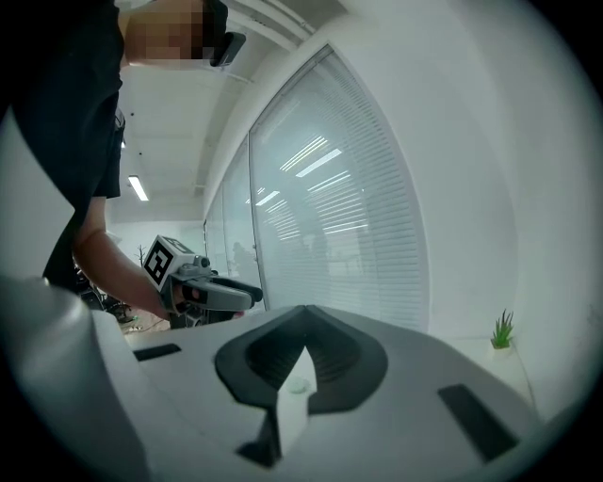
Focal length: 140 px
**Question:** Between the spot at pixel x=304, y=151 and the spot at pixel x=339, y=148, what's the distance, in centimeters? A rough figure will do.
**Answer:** 22 cm.

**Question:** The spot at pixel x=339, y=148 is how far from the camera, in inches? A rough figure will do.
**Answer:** 22 in.

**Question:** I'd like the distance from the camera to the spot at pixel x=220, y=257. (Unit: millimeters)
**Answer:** 2232 mm.

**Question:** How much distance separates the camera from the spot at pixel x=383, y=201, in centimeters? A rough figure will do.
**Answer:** 45 cm.

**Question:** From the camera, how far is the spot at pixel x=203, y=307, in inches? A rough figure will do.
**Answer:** 6 in.

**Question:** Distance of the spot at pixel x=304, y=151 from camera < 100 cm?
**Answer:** Yes.

